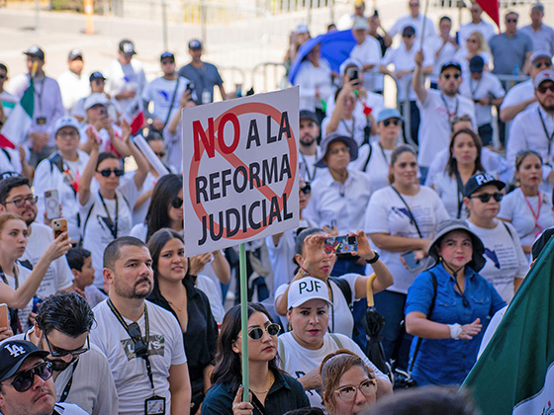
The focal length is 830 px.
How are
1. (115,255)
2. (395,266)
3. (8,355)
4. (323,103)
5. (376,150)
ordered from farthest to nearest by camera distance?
(323,103) → (376,150) → (395,266) → (115,255) → (8,355)

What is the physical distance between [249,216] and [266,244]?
11.3 feet

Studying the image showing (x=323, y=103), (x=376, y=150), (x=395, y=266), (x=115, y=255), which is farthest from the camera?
(x=323, y=103)

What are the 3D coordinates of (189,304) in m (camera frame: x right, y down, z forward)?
(-0.60, 0.67, 5.72)

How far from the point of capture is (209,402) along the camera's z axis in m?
4.52

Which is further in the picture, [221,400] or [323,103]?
[323,103]

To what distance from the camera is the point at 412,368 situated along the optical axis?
19.8 ft

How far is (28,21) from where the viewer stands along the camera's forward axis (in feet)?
94.0

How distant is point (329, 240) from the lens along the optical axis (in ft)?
19.5

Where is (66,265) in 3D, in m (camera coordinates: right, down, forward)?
(-1.64, 0.45, 6.43)

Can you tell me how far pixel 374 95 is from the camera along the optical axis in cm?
1115

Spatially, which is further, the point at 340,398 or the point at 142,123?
the point at 142,123

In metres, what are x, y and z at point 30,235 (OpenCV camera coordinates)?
(-1.95, 0.22, 6.53)

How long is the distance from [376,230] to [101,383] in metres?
3.38

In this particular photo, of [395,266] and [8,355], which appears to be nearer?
[8,355]

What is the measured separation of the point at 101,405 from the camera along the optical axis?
4.68m

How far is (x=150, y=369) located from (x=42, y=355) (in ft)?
3.57

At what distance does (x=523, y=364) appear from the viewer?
4241mm

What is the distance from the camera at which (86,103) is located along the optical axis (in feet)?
33.6

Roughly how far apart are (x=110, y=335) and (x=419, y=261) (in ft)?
10.5

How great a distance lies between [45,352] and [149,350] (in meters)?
1.07

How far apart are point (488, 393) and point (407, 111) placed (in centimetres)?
899

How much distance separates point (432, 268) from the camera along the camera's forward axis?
19.8 feet
